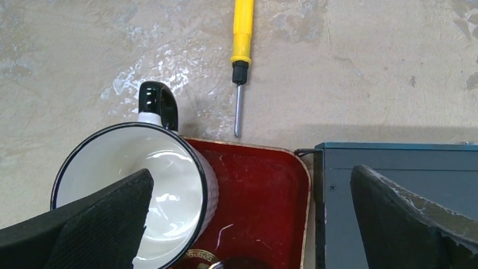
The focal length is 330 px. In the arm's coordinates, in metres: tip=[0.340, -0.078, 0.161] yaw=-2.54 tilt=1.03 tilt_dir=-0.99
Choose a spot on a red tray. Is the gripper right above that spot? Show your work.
Red tray: at (258, 225)
Going straight down, the gripper lands at: (255, 179)
Gap right in the picture ~ 0.003 m
Gap up in the picture ~ -0.040 m
Picture right, in the arm's axes = (cos(yaw), sin(yaw)) = (cos(-2.54), sin(-2.54)) = (-0.824, -0.566)
Picture up, in the arm's axes = (-sin(yaw), cos(yaw)) = (0.566, -0.824)
Move = gap right * picture right + gap up * picture up = 0.003 * (-0.824, -0.566) + (-0.040) * (0.566, -0.824) = (-0.025, 0.031) m
New position = tip + move = (0.340, -0.078) + (-0.025, 0.031) = (0.315, -0.047) m
Distance to move = sqrt((-0.025)**2 + 0.031**2) = 0.040 m
Lined up (within 0.02 m)? 0.040 >= 0.02, so no
